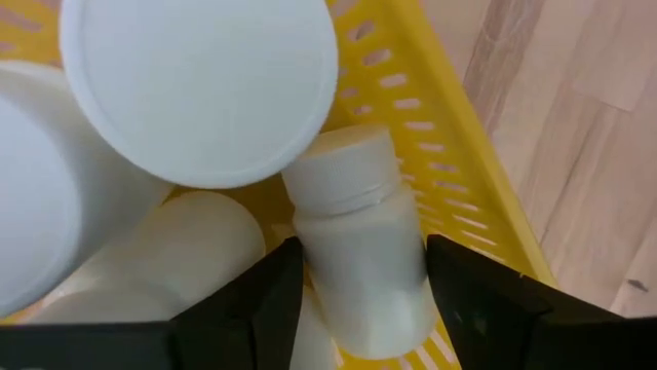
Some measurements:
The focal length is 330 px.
The z-distance from the camera to the spot at pixel (326, 198) is 87 millimeters.
Seen from the camera, the spot at pixel (559, 35) lies at a depth of 128 millimeters.
In camera coordinates, the spot at pixel (123, 307) has a depth of 64 millimeters.
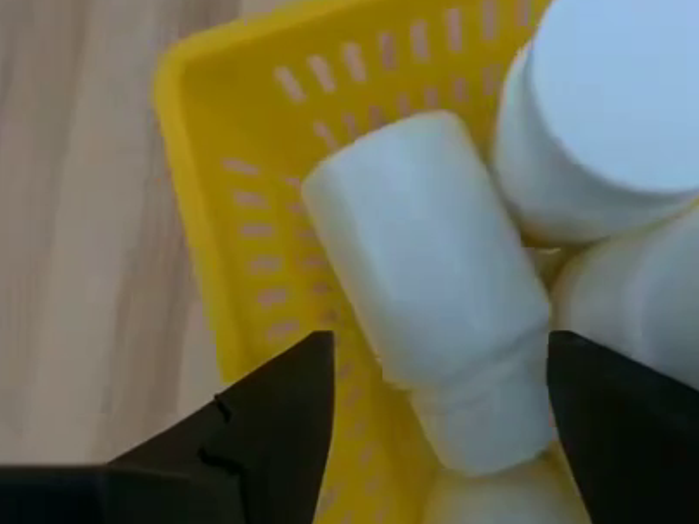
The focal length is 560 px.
The z-distance from the camera to the spot at pixel (691, 450) is 61 millimeters.
Seen from the camera, the spot at pixel (26, 293) lies at a depth of 168 millimeters.
In camera coordinates, the spot at pixel (691, 516) has a depth of 61 millimeters.
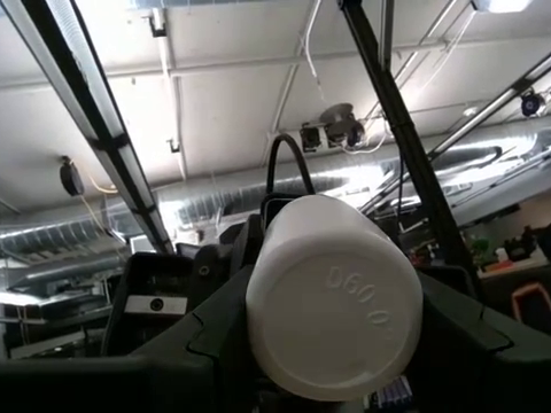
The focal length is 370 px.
The z-distance from the camera to the spot at pixel (83, 202) is 4148 millimeters.
Seen from the camera, the spot at pixel (28, 54) lies at a depth of 2427 millimeters.
In camera coordinates, the spot at pixel (164, 298) has a depth of 199 millimeters.
